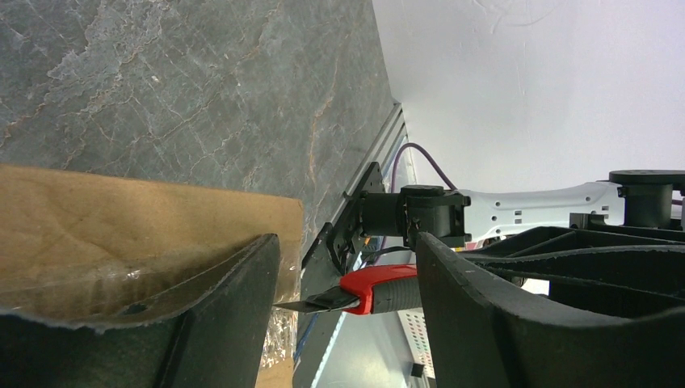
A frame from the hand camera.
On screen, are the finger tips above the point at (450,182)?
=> No.
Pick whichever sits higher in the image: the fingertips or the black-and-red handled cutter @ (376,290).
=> The fingertips.
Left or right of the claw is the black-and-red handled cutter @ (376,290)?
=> Right.
